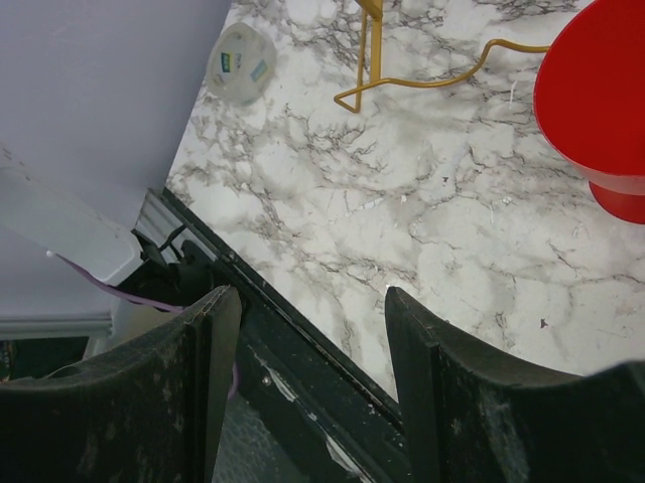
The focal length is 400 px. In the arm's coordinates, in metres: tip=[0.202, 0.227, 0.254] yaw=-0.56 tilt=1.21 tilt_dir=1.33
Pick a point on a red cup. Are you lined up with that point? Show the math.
Red cup: pixel (590, 85)
Going straight down, the gripper lands at: (505, 314)
Error right in the picture ≈ 0.091 m
Error up in the picture ≈ 0.101 m
Picture right, in the arm's axes = (cos(yaw), sin(yaw)) = (cos(-0.56), sin(-0.56)) = (0.847, -0.531)
Picture up, in the arm's axes = (-sin(yaw), cos(yaw)) = (0.531, 0.847)
Move = error right * picture right + error up * picture up = 0.091 * (0.847, -0.531) + 0.101 * (0.531, 0.847) = (0.131, 0.037) m
Target = tip + move = (0.202, 0.227) + (0.131, 0.037) = (0.333, 0.264) m
Distance to move = sqrt(0.131^2 + 0.037^2) = 0.136 m
Lined up (within 0.02 m)? 0.136 >= 0.02, so no
